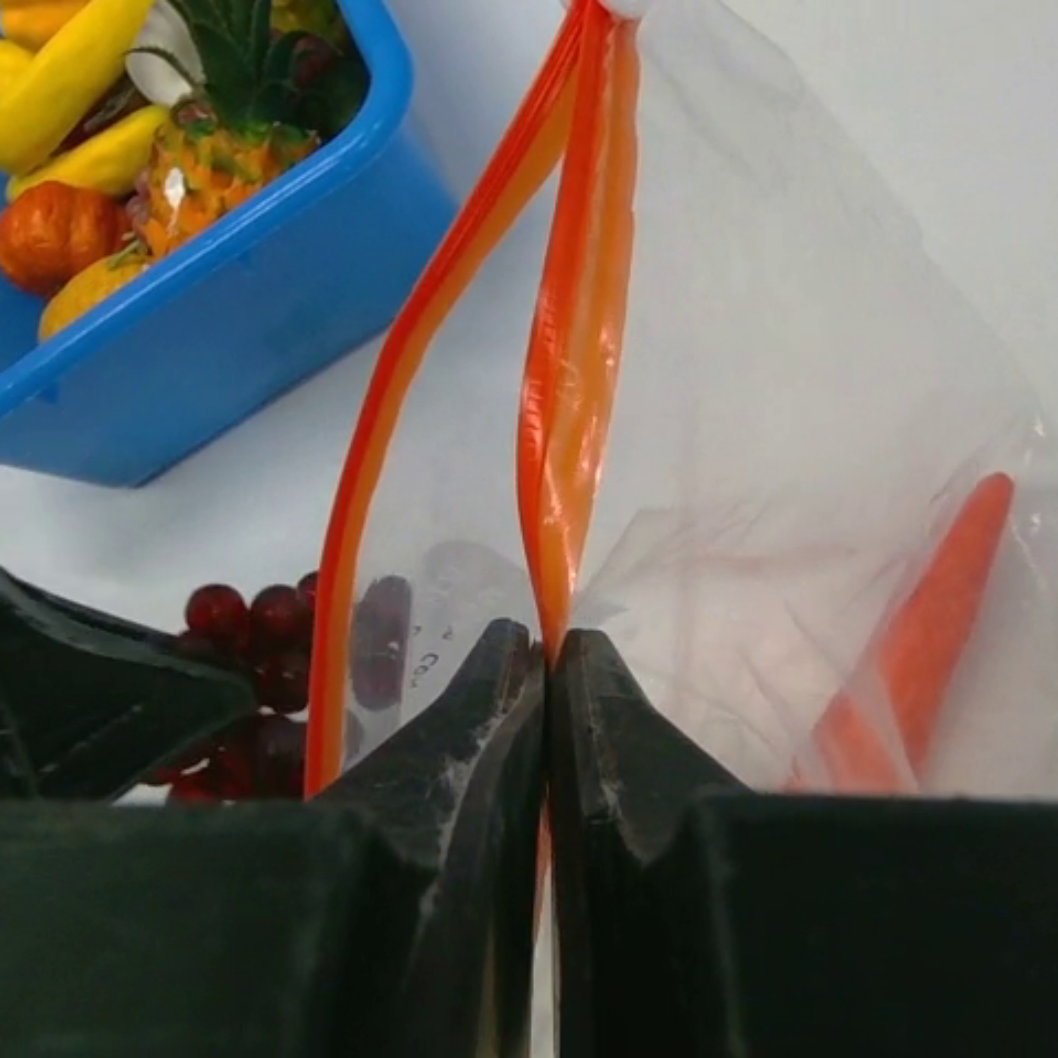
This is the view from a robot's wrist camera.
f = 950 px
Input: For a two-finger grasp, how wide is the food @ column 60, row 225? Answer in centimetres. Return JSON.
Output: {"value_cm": 5.2}
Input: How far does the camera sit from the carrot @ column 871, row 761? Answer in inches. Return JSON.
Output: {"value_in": 13.3}
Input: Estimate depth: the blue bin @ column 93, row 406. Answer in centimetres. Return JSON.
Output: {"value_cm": 44.2}
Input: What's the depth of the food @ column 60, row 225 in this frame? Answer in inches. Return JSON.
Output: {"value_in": 20.4}
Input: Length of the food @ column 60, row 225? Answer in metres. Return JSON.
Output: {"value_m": 0.073}
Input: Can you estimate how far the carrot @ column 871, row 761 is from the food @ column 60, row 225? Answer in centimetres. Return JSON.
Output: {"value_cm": 49.3}
